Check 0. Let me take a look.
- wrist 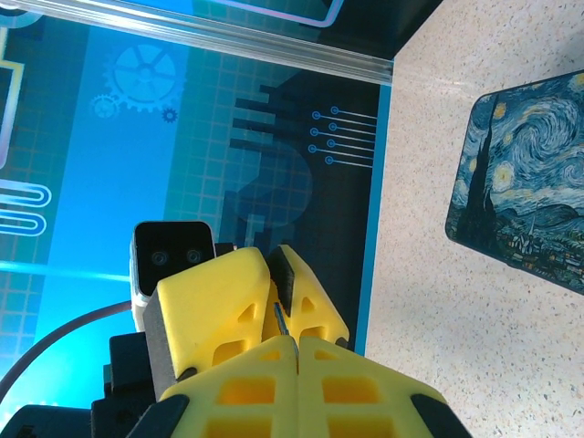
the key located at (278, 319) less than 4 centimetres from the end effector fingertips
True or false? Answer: True.
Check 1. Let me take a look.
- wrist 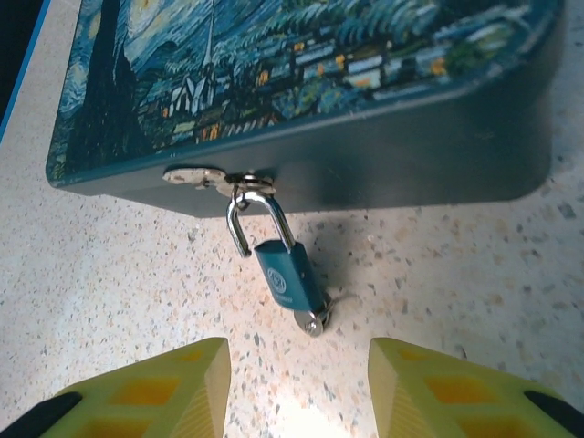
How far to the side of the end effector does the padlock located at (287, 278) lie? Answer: Left by 0.4 centimetres.
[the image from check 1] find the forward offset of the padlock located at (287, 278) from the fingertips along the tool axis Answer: 3.7 centimetres.
